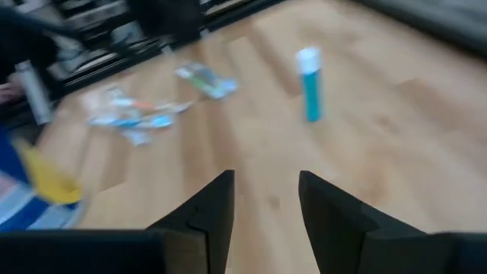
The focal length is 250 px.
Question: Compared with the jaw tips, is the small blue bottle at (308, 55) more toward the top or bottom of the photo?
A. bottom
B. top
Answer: B.

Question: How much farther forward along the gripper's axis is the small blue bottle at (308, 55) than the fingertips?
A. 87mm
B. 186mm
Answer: B.

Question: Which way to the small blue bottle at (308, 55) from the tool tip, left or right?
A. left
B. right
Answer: B.

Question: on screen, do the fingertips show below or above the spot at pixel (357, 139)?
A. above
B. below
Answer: B.

